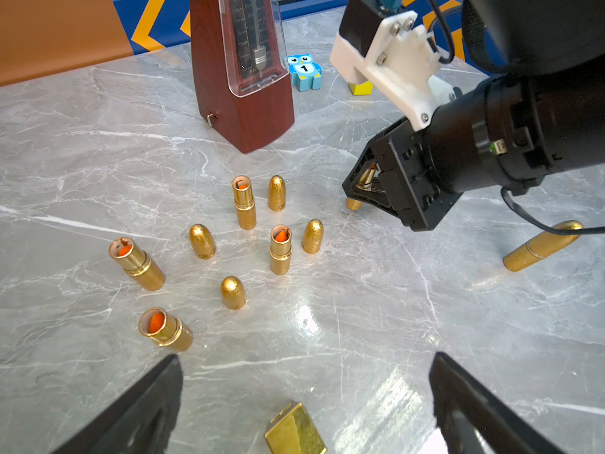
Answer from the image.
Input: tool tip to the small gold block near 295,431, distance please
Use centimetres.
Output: 5.3
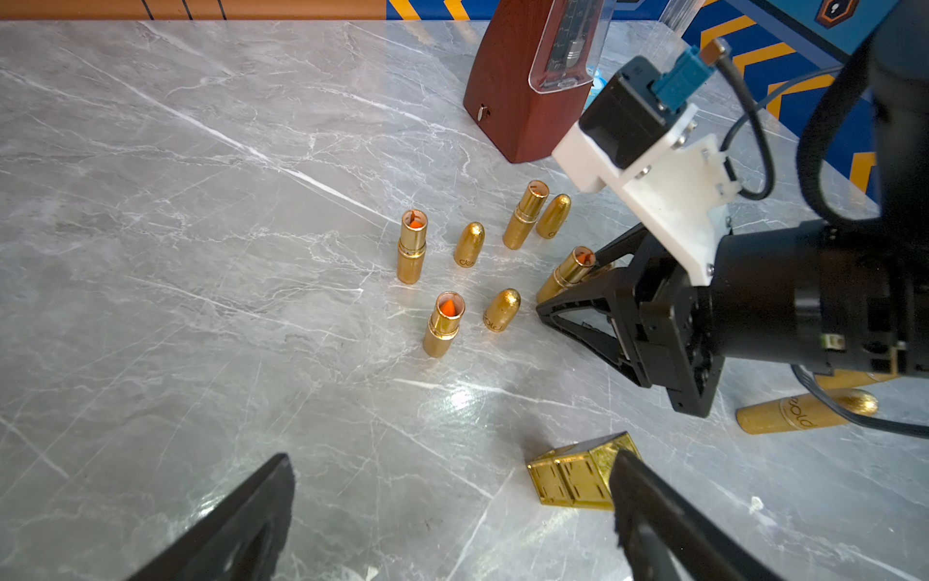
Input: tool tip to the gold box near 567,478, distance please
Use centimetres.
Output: 9.5
